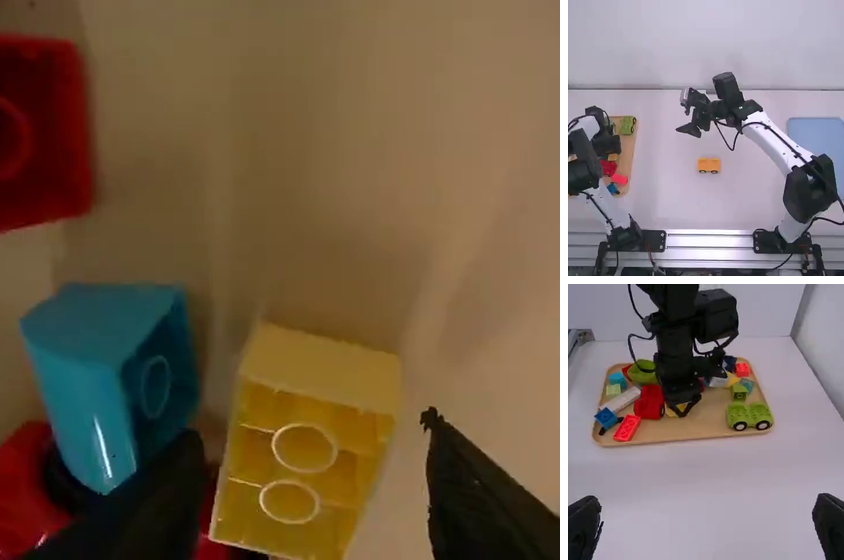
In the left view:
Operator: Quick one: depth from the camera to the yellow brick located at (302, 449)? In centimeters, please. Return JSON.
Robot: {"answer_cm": 9.4}
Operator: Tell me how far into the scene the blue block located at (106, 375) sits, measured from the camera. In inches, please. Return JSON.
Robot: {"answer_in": 3.3}
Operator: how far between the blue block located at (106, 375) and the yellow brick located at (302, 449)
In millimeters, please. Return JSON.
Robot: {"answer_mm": 41}
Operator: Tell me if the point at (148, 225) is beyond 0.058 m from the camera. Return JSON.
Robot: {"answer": true}
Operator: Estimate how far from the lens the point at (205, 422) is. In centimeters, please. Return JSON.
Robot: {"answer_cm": 12.4}
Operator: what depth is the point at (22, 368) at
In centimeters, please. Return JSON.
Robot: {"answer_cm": 12.7}
